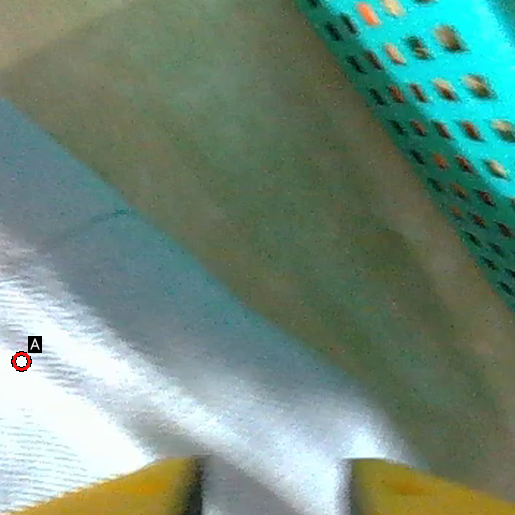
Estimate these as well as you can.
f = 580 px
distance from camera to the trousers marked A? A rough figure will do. About 0.15 meters.
